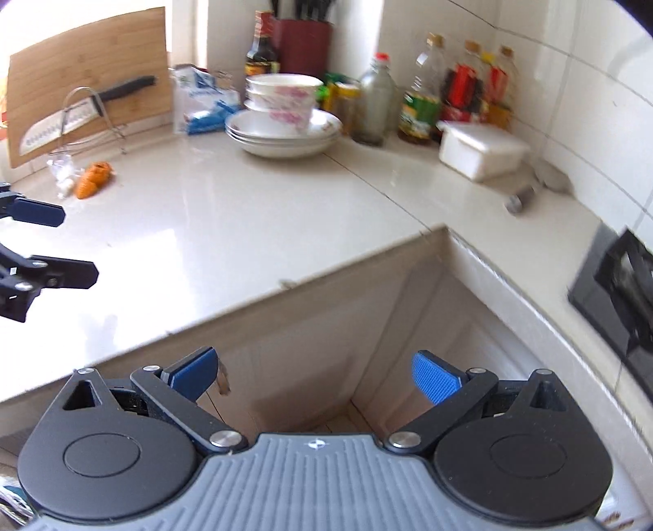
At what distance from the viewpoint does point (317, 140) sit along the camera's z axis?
397 mm

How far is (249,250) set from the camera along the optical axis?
11.11 inches

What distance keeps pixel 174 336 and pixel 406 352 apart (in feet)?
1.623

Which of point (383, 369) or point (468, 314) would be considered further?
point (383, 369)

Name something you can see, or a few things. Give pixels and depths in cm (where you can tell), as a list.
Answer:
- wrapper (63,172)
- peel (94,179): 33.7 cm

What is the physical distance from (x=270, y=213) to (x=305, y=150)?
0.139m

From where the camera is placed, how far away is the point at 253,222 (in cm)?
31.4

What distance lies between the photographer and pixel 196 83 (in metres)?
0.479

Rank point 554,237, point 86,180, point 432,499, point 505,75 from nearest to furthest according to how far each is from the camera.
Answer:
point 432,499, point 86,180, point 554,237, point 505,75

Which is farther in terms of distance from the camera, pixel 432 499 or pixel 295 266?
pixel 295 266

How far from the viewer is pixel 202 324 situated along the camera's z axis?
0.223 m

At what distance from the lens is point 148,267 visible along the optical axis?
0.836 feet

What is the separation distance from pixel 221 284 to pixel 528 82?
0.856m

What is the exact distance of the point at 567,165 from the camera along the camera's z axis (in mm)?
533

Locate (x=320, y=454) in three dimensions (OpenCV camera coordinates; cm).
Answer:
(0.1, 3.2, 5.0)

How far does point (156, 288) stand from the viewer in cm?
23.9

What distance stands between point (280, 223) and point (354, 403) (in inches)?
30.16

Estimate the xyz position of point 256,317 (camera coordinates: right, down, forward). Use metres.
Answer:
(-0.051, 0.031, 0.253)
